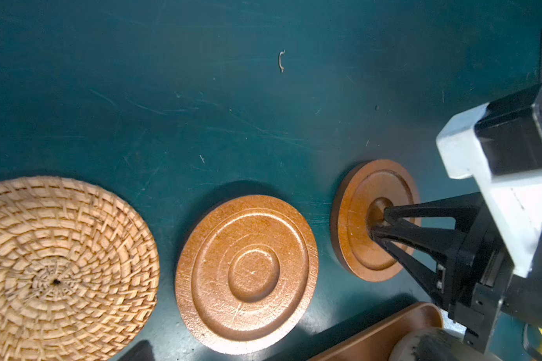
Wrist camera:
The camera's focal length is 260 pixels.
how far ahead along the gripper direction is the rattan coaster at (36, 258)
Around 43 millimeters to go.
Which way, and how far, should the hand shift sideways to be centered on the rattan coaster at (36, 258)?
Something like 130 millimeters to the left.
